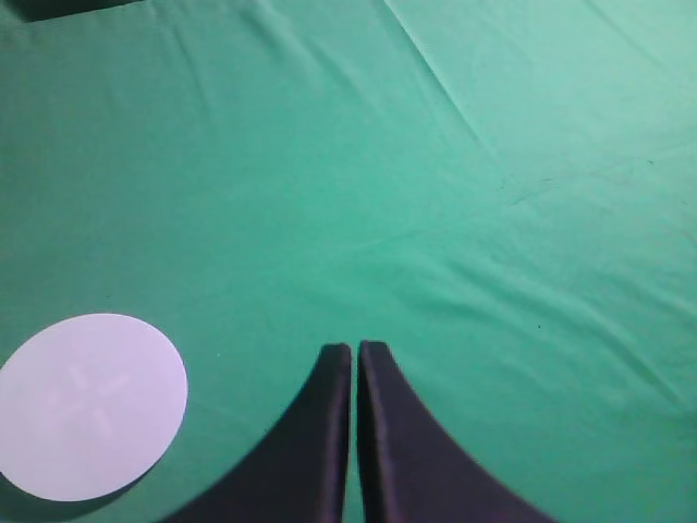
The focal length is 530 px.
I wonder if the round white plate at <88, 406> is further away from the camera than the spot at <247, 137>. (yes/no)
no

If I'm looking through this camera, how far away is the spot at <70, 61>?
That's 52.5cm.

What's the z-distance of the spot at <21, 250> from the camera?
41.2cm, roughly.

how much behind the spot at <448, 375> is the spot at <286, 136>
Roughly 11.0cm.

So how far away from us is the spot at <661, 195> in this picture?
It's roughly 46.8cm from the lens.

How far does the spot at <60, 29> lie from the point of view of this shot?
Estimated at 54.8cm.

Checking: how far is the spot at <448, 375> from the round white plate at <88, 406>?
That's roughly 23.8cm.

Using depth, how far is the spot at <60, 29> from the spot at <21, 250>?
Roughly 26.3cm in a straight line.

